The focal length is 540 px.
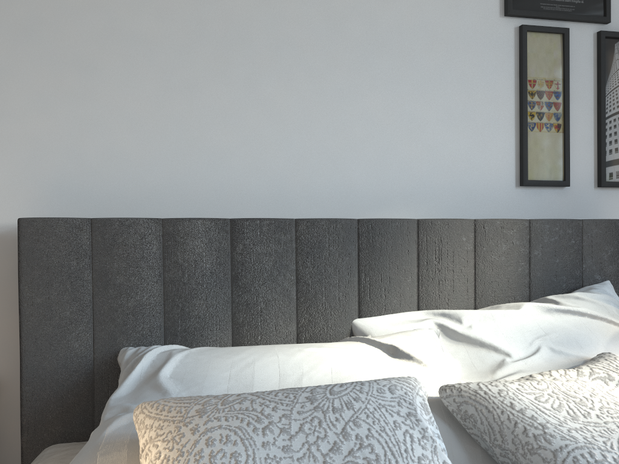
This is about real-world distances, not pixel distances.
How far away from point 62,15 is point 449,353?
53.3 inches

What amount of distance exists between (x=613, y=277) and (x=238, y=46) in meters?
1.28

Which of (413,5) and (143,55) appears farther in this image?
(413,5)

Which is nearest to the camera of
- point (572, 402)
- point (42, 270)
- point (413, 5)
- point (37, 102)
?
point (572, 402)

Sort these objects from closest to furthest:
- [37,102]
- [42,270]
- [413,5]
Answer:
[42,270] < [37,102] < [413,5]

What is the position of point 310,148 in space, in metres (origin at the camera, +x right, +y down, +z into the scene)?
(0.00, -0.27, 1.57)

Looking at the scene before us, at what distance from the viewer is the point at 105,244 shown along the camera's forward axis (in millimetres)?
1310

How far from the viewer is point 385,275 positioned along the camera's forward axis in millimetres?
1441

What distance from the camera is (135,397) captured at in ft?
3.64

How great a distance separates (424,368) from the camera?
1128mm

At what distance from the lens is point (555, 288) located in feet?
5.03

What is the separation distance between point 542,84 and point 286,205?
0.90 m

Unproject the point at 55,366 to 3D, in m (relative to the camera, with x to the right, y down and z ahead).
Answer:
(-0.61, 0.30, 1.29)

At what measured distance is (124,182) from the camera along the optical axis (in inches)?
58.0

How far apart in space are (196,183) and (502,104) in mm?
976

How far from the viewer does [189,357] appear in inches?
47.8

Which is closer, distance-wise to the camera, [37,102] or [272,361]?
[272,361]

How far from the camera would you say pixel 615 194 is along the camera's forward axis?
69.2 inches

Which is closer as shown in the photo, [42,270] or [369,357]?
[369,357]

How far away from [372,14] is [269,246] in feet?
2.56

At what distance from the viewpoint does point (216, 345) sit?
4.47 ft

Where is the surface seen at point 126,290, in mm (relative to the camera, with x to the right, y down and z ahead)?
(-450, 121, 1319)

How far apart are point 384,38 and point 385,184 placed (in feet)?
1.44
